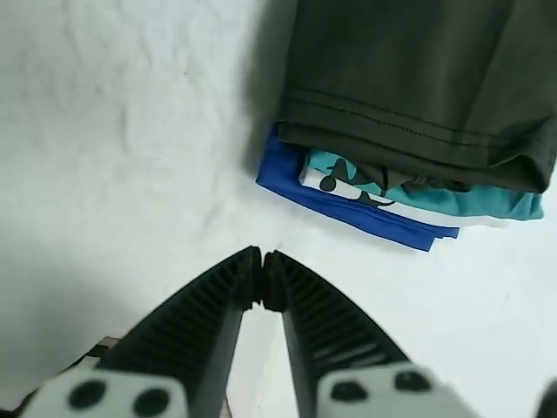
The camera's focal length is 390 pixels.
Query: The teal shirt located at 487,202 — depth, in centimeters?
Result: around 22.3 centimeters
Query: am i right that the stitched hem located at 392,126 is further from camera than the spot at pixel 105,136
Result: no
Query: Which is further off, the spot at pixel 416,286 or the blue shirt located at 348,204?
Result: the spot at pixel 416,286
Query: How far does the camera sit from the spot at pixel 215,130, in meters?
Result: around 0.246 meters
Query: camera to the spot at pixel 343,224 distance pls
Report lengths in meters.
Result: around 0.270 meters
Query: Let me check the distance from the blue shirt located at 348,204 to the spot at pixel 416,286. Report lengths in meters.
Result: around 0.091 meters
